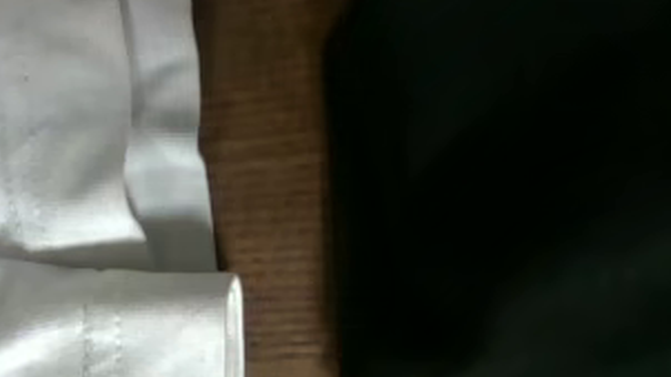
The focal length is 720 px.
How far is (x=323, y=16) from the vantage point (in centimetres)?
12.2

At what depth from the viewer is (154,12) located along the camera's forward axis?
0.404 feet

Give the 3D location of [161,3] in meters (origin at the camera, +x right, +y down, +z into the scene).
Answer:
(-0.030, -0.032, 0.123)

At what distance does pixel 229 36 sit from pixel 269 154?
0.071 feet

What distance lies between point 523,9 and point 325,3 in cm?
3.1

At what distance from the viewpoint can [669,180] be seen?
0.376ft

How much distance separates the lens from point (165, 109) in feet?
0.42

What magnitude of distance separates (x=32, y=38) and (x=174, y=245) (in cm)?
4.5

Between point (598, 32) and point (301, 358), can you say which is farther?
point (301, 358)

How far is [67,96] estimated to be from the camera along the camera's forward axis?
0.13 meters

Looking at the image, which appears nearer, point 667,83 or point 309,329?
point 667,83

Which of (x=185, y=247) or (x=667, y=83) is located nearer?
(x=667, y=83)

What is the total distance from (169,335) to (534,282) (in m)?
0.06

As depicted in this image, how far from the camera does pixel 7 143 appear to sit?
0.424 feet

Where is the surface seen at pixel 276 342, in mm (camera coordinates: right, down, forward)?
(-12, 31, 142)

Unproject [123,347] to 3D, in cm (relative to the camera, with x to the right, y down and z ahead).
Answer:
(-3.8, 2.8, 12.4)

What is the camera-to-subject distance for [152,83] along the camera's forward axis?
0.415 ft

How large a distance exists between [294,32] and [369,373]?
0.202ft

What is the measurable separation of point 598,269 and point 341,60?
0.173 ft

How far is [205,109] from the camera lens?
0.13m

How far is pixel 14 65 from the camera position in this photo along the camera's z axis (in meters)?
0.13
